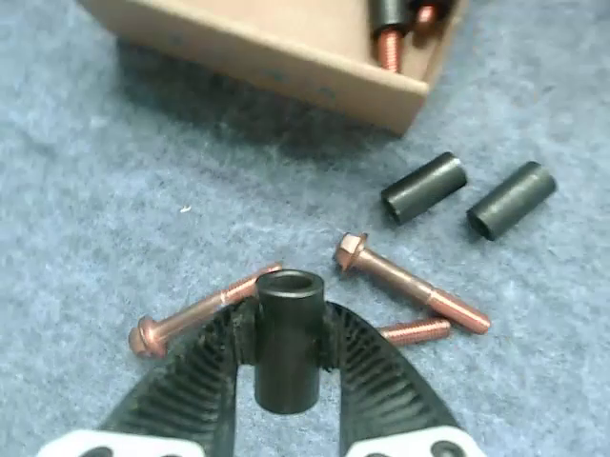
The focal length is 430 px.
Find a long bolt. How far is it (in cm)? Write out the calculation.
Location: (353, 254)
Opposite edges: (338, 245), (485, 314)
Size in the image = sqrt((485 - 338)^2 + (314 - 245)^2) = 162 px
True size ≈ 7.2 cm
Depth = focal length * true size / size in the image = 430 * 7.2 / 162 = 19.1 cm
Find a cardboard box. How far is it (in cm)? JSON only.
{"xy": [306, 49], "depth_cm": 15.1}
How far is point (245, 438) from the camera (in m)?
0.200
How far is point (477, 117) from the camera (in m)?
0.197
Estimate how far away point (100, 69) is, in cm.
21.3
